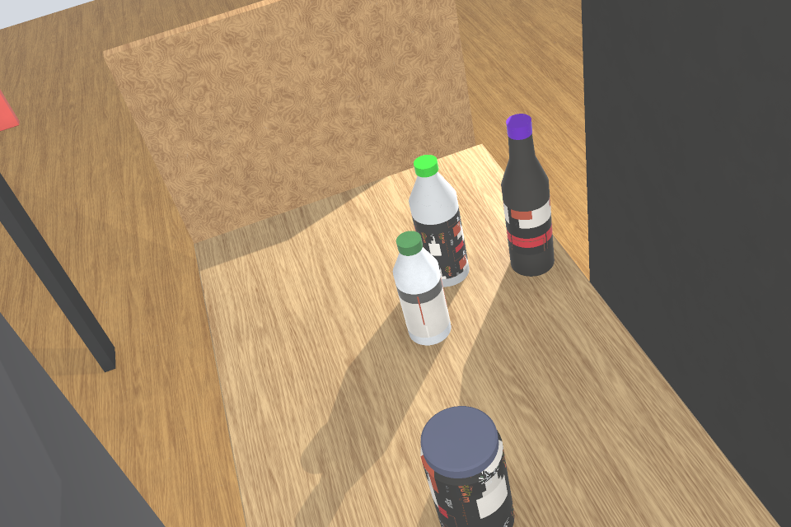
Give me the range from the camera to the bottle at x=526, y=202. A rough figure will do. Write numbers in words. nine hundred seventy-four millimetres
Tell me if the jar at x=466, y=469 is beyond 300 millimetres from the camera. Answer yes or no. yes
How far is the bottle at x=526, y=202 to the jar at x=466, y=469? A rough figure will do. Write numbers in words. three hundred ninety-six millimetres
